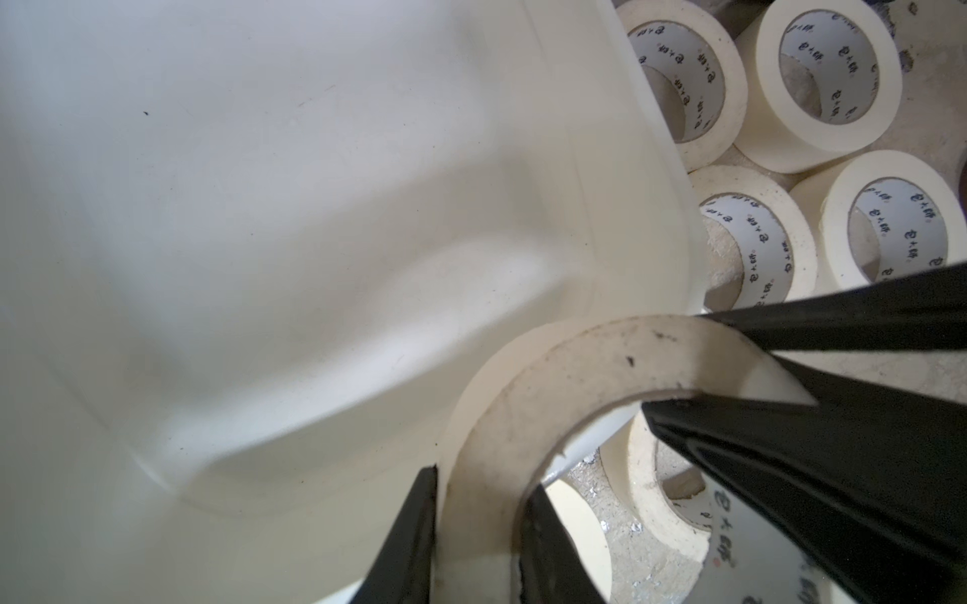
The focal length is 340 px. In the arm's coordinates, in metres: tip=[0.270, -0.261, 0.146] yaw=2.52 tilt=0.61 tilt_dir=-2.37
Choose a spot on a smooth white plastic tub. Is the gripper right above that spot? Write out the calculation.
Smooth white plastic tub: at (310, 196)
Spot straight below the gripper: (480, 488)
Gap right in the image ≈ -0.097 m
Gap up in the image ≈ 0.129 m
Image right, in the arm's axes = (cos(yaw), sin(yaw)) = (cos(2.52), sin(2.52)) = (-0.813, 0.582)
Image up, in the arm's axes = (-sin(yaw), cos(yaw)) = (-0.582, -0.813)
Move = gap right × image right + gap up × image up = -0.097 × (-0.813, 0.582) + 0.129 × (-0.582, -0.813) = (0.004, -0.161) m
New position = tip + move = (0.270, -0.261) + (0.004, -0.161) = (0.274, -0.422) m
Distance to move = √(0.004² + (-0.161)²) = 0.161 m
Lined up (within 0.02 m)? 0.161 ≥ 0.02, so no
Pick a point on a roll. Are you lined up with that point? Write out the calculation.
Roll: at (831, 34)
Spot straight below the gripper: (480, 488)
Gap right in the image ≈ 0.278 m
Gap up in the image ≈ 0.252 m
Image right, in the arm's axes = (cos(yaw), sin(yaw)) = (cos(2.52), sin(2.52)) = (-0.813, 0.582)
Image up, in the arm's axes = (-sin(yaw), cos(yaw)) = (-0.582, -0.813)
Move = gap right × image right + gap up × image up = 0.278 × (-0.813, 0.582) + 0.252 × (-0.582, -0.813) = (-0.373, -0.043) m
New position = tip + move = (0.270, -0.261) + (-0.373, -0.043) = (-0.103, -0.304) m
Distance to move = √((-0.373)² + (-0.043)²) = 0.375 m
Lined up (within 0.02 m)? 0.375 ≥ 0.02, so no
